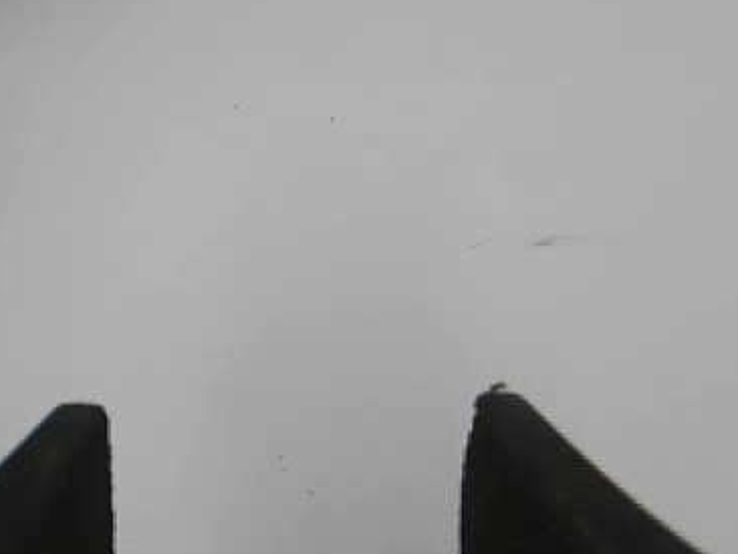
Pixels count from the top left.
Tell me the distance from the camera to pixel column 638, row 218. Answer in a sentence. Its depth is about 40.1 centimeters.
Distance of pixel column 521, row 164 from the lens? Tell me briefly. 40.9 centimeters or so.
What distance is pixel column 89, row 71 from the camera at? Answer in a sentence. It's about 41.3 centimeters away.
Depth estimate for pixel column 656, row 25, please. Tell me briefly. Looks like 45.9 centimeters.
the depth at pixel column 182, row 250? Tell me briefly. Depth: 37.1 centimeters.
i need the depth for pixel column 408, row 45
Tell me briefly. About 43.8 centimeters from the camera.
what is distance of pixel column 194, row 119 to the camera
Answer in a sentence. The camera is 40.5 centimeters from pixel column 194, row 119.
